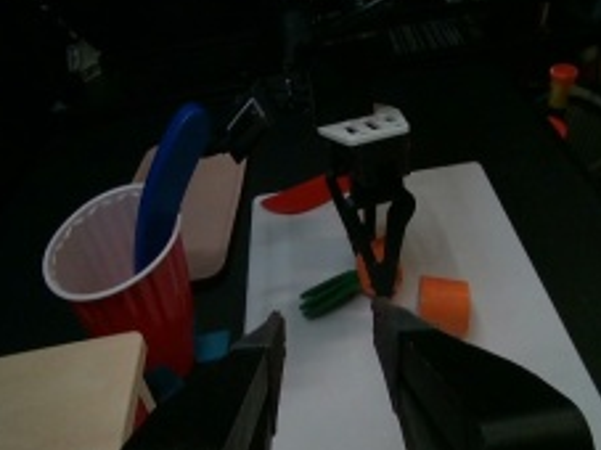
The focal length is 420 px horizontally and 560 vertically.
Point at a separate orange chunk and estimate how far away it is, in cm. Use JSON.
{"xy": [448, 303], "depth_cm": 33.5}
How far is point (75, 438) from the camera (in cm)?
20.0
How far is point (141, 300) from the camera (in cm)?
27.6
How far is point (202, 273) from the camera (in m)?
0.415
